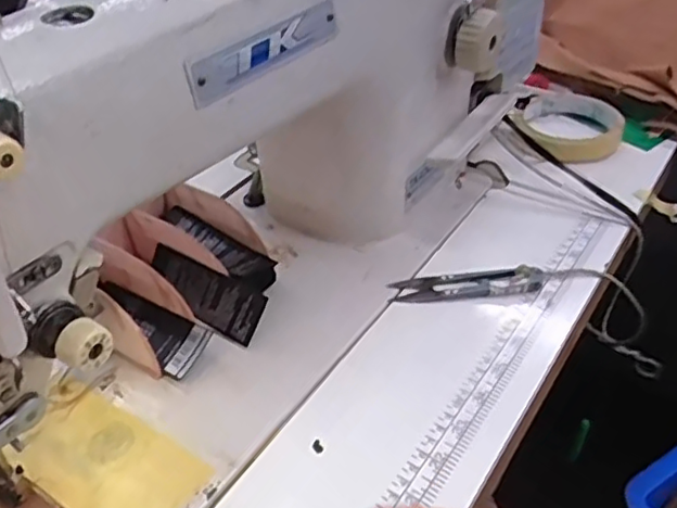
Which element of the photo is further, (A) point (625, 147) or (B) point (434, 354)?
(A) point (625, 147)

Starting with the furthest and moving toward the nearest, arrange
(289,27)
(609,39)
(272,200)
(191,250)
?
(609,39) → (272,200) → (191,250) → (289,27)

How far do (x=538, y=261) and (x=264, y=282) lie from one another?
0.210m

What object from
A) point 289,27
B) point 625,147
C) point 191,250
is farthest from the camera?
point 625,147

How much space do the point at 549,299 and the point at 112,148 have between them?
296 mm

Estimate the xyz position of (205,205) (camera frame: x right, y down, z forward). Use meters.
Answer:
(-0.093, -0.034, 0.477)

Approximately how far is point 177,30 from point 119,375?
0.224 m

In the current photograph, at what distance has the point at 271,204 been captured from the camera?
0.527 m

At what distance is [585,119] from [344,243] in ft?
0.885

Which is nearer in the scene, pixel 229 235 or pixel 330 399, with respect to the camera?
pixel 330 399

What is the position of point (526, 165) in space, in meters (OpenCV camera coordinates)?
(0.148, -0.069, 0.534)

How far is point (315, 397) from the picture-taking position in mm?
401

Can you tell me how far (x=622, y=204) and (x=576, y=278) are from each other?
0.301ft

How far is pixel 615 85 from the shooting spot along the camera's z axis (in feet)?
2.023

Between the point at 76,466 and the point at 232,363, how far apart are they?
10.6cm

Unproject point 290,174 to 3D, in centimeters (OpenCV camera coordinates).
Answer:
(-3.5, -5.8, 49.5)

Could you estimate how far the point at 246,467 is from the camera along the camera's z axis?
0.369m

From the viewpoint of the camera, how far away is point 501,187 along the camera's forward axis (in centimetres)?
55.2

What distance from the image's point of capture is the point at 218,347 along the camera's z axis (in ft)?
1.424

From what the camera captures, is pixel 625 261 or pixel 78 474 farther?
pixel 625 261

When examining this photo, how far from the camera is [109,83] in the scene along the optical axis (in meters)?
0.265

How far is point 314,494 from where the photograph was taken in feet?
1.158

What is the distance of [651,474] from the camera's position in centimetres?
62.9
